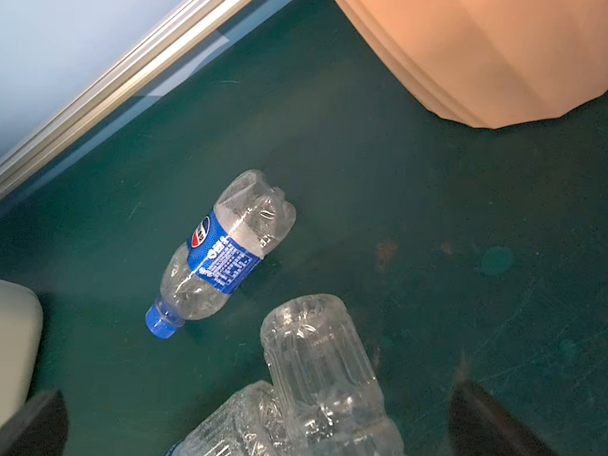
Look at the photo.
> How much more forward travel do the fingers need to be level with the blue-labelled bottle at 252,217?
200 millimetres
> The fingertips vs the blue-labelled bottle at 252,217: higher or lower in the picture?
lower
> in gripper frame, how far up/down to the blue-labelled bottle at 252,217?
down: 73 millimetres
